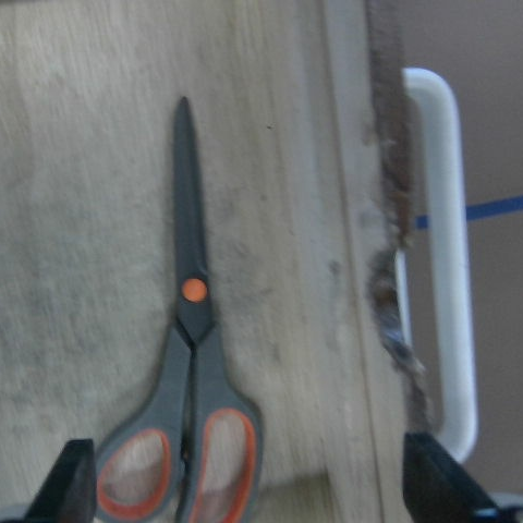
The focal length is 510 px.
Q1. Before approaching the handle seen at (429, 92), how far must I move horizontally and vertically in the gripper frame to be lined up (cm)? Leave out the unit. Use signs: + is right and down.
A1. [+6.8, -11.7]

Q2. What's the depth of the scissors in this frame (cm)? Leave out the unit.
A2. 22.9

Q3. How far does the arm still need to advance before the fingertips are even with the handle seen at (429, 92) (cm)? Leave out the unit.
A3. 3.6

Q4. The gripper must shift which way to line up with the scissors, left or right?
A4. left

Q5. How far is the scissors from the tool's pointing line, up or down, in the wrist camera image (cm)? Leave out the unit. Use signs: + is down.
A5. +4.1

